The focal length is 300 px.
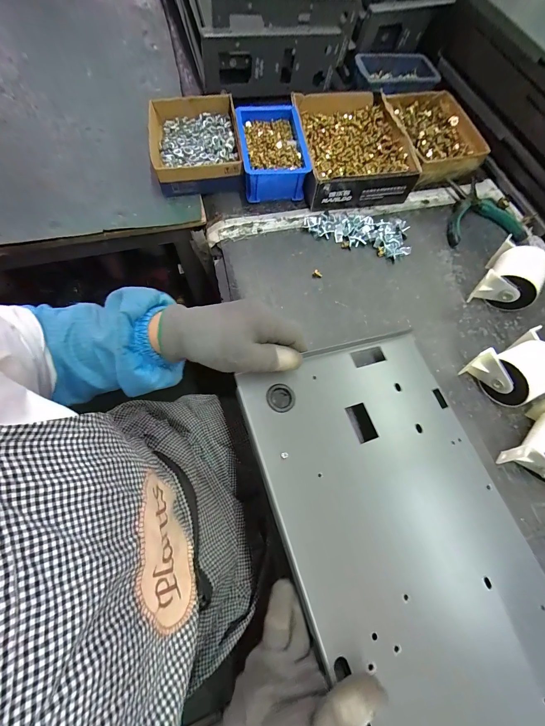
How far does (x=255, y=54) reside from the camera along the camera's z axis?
0.480 meters

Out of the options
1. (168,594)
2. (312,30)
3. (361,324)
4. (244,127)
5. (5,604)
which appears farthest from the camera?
(312,30)

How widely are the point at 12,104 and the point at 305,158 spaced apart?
1.784ft

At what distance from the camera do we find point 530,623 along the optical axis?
0.272 meters

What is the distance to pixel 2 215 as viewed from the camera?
0.444m

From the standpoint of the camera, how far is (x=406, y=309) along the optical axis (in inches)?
16.25

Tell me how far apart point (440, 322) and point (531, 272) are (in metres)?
0.128

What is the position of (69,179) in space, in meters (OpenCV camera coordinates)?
(-0.315, -0.286, 0.459)

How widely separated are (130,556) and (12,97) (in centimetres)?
78.3

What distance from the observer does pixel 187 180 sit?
1.404 ft

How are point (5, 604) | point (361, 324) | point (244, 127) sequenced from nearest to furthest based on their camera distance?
1. point (5, 604)
2. point (361, 324)
3. point (244, 127)

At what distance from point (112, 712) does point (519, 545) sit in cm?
36.6

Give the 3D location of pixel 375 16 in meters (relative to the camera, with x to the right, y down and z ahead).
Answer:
(0.183, -0.617, 0.526)

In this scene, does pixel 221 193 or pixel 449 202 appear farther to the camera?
pixel 449 202

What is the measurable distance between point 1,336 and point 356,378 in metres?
0.320

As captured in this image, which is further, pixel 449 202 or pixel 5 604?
pixel 449 202

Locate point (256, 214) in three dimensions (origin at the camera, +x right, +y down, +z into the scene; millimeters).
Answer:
(-24, -226, 451)

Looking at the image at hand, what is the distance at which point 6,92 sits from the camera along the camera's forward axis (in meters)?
0.538

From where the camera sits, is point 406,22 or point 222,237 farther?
point 406,22

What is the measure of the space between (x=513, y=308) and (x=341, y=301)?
238mm

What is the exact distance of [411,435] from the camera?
0.322 meters

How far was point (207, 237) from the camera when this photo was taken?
44.5 centimetres

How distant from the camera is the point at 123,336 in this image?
255mm
